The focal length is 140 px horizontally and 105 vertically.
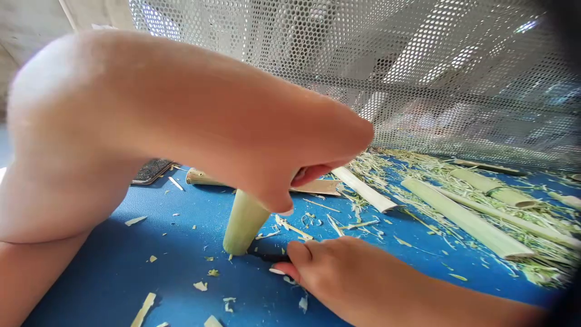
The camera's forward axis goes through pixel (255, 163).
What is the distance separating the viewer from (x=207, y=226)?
7.51 inches

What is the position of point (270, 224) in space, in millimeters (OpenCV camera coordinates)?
(21, 116, 206)

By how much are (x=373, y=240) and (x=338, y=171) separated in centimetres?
18.4

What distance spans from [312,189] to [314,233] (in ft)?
0.351

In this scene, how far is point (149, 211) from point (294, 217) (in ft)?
0.690

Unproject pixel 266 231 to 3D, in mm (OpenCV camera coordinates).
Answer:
(14, 122, 193)

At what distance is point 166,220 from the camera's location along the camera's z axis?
19.3cm

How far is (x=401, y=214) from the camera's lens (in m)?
0.261

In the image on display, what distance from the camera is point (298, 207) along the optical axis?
0.242 metres

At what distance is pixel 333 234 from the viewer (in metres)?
0.202

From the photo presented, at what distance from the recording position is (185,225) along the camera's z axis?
188mm

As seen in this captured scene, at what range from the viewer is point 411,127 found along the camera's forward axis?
55.0 centimetres

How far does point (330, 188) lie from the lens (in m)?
0.288

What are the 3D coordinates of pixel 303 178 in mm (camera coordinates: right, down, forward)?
(33, 14, 101)

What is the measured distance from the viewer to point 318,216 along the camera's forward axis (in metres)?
0.229
